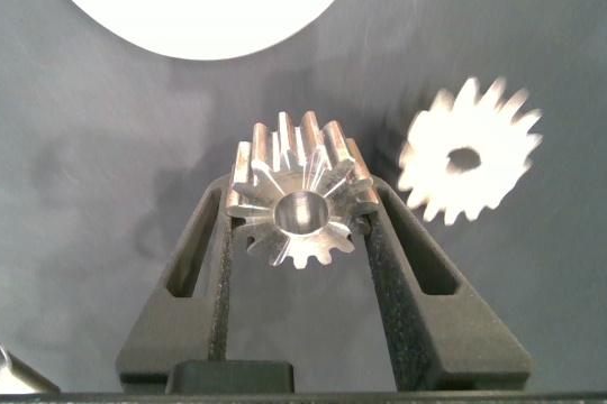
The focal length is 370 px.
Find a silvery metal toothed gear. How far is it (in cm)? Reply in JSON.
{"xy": [299, 195], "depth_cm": 10.0}
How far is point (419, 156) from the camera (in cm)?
13.2
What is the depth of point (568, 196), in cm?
17.0
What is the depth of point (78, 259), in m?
0.187
